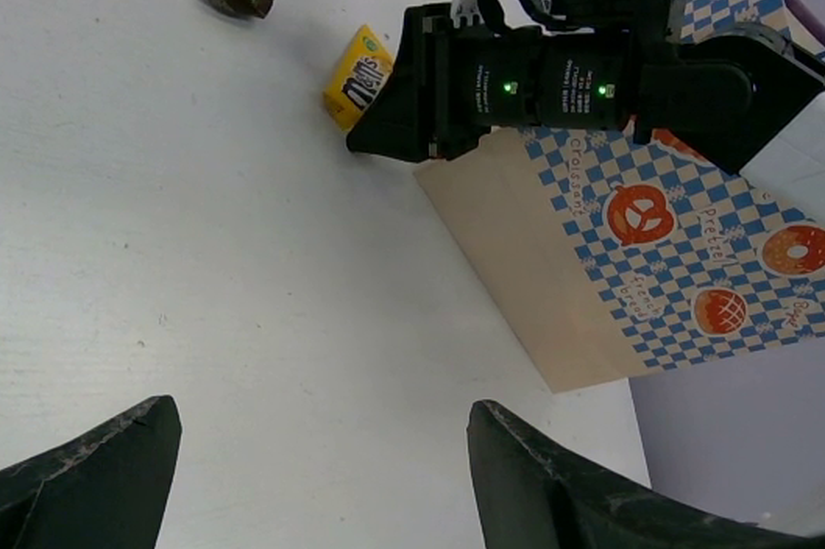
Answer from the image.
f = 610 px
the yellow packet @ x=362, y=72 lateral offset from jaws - 0.7 inches right.
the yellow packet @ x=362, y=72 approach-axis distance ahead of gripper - 15.4 inches.
